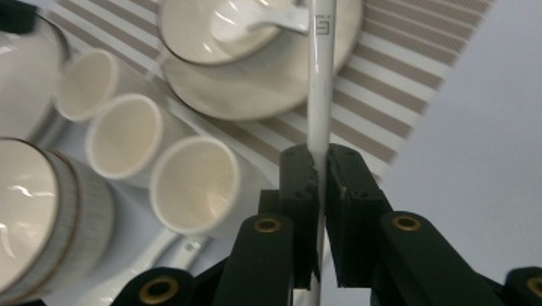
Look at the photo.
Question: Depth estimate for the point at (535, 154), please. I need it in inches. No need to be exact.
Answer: 8 in

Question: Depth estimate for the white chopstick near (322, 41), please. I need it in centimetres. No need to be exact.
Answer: 9 cm

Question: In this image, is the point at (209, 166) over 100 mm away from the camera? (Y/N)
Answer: Y

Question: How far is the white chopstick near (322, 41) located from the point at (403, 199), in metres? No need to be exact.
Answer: 0.17 m

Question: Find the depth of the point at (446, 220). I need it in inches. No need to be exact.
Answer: 9 in

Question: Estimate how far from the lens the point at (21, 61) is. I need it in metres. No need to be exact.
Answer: 0.39 m

